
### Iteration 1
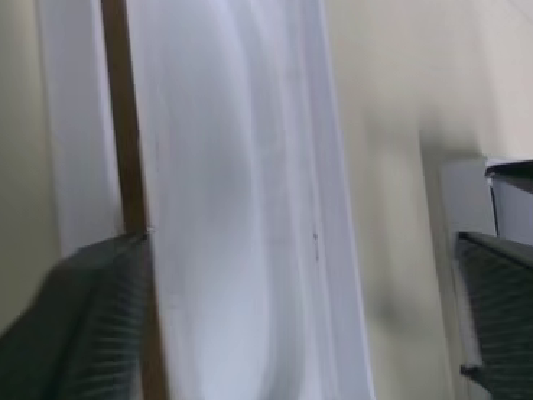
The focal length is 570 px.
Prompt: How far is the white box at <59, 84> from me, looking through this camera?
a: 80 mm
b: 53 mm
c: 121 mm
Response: c: 121 mm


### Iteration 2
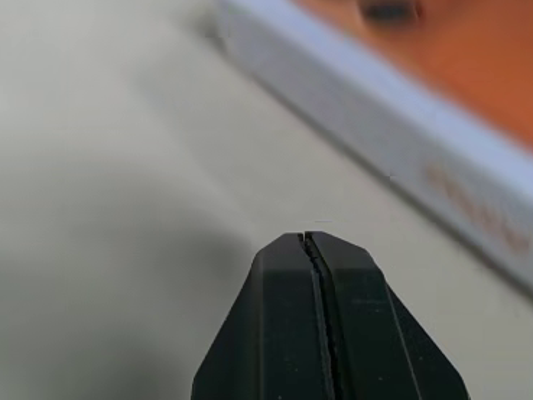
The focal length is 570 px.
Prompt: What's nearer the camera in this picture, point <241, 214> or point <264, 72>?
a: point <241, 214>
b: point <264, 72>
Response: a: point <241, 214>

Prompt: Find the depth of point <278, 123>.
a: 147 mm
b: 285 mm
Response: a: 147 mm

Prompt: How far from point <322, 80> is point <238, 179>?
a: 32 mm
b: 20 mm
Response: a: 32 mm

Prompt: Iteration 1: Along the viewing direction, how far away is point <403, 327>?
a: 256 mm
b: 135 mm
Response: a: 256 mm

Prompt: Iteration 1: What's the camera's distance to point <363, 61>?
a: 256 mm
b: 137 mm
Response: a: 256 mm

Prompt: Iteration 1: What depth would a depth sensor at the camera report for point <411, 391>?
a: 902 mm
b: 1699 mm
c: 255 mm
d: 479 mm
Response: c: 255 mm

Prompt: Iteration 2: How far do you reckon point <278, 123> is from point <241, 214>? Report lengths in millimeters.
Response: 29 mm

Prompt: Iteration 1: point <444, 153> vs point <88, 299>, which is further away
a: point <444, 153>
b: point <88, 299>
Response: a: point <444, 153>

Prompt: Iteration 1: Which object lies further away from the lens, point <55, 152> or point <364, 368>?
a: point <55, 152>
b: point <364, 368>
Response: b: point <364, 368>

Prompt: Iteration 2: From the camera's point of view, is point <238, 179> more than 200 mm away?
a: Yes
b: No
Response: b: No

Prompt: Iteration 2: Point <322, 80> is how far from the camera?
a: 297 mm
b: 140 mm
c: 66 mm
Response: b: 140 mm

